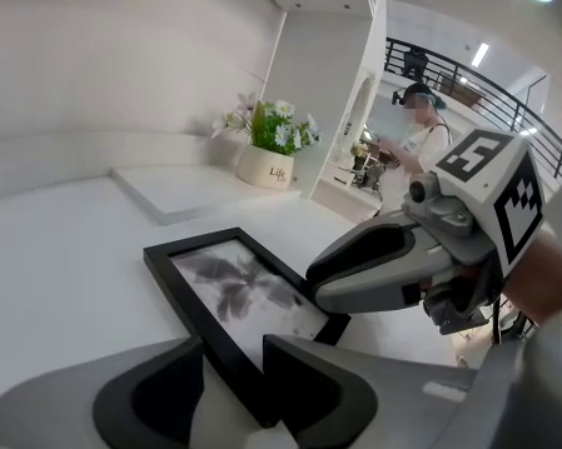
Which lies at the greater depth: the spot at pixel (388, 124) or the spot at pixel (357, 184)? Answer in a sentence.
Of the spot at pixel (388, 124) and the spot at pixel (357, 184), the one sitting further away is the spot at pixel (388, 124).
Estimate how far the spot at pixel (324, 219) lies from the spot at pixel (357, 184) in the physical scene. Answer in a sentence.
From the spot at pixel (357, 184) to the spot at pixel (324, 219) it is 110.6 cm.
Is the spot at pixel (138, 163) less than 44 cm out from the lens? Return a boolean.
true
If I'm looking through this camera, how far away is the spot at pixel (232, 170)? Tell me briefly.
The depth of the spot at pixel (232, 170) is 46.1 cm.
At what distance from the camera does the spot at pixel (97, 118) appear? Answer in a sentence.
The distance from the camera to the spot at pixel (97, 118) is 20.2 cm.
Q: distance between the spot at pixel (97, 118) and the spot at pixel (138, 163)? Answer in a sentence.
In the real scene, the spot at pixel (97, 118) and the spot at pixel (138, 163) are separated by 11.4 cm, point to point.
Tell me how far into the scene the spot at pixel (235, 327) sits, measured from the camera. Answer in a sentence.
The spot at pixel (235, 327) lies at roughly 11.7 cm from the camera.
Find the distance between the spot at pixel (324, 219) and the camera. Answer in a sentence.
Seen from the camera, the spot at pixel (324, 219) lies at a depth of 43.1 cm.
